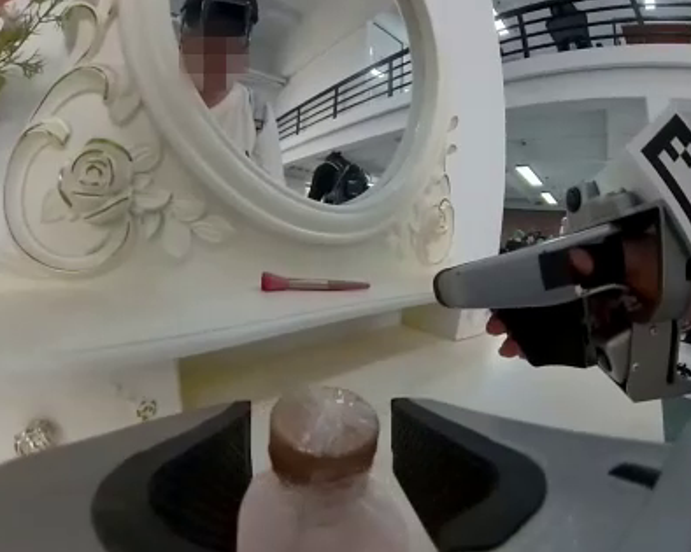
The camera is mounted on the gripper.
> Quick one: depth of point (546, 114)? Round it. Don't use digits.
two hundred twenty-eight centimetres
> Quick one: depth of point (169, 235)? Round it. Don't use digits.
twenty-two centimetres
> Quick one: depth of point (172, 381)? Round it. Don't use digits.
fourteen centimetres
> Quick one: depth of point (516, 398)? Round it. Don't use digits.
twenty-seven centimetres
> Quick one: depth of point (453, 340)? Round it. Don't use digits.
forty-two centimetres
> Quick one: depth of point (511, 396)? Round it. Don't use digits.
twenty-seven centimetres
> Quick check: how far is point (546, 114) from point (453, 340)? Round it. Don't use digits.
three hundred thirty-three centimetres
